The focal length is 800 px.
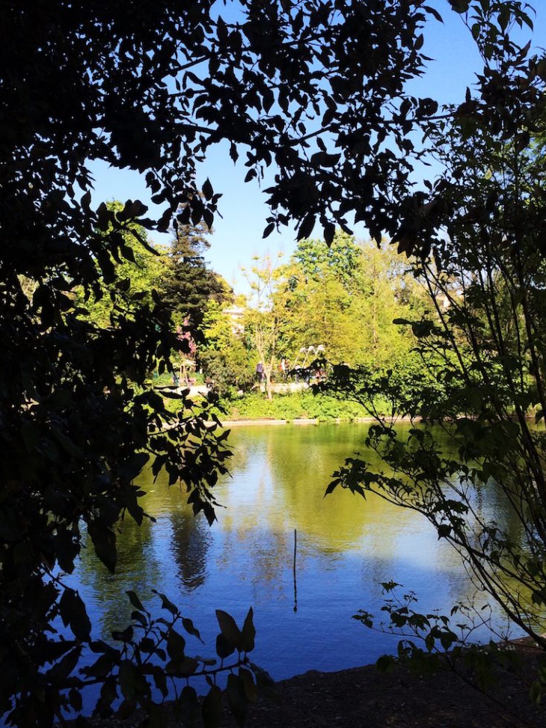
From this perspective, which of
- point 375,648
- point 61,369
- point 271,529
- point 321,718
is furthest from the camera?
point 271,529

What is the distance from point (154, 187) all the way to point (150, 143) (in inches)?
25.6

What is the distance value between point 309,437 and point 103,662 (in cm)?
2288

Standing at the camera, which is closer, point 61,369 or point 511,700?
point 61,369

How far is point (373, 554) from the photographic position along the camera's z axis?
10.4 m

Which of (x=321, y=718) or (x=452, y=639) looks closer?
(x=452, y=639)

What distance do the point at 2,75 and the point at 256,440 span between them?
2126cm

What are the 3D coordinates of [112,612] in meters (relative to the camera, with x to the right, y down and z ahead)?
(-1.60, 2.48, 8.11)

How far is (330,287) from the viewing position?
31947 mm

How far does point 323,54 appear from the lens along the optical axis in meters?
2.56

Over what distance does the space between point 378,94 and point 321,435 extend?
22332mm

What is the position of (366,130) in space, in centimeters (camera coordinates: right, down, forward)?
(30, -75, 254)

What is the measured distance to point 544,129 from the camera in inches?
109

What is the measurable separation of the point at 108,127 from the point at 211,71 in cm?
40

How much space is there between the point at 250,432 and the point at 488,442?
2299 centimetres

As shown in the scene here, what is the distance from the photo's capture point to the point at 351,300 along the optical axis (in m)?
34.3

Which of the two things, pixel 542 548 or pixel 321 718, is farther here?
pixel 321 718

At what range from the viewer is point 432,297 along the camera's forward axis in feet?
9.58

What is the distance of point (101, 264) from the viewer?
2.01 m

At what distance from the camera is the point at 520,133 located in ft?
8.70

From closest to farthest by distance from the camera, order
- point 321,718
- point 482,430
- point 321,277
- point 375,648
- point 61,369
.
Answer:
point 61,369
point 482,430
point 321,718
point 375,648
point 321,277

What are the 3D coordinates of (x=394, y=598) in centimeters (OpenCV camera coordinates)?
(133, 256, 881)

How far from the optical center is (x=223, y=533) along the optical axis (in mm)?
12149
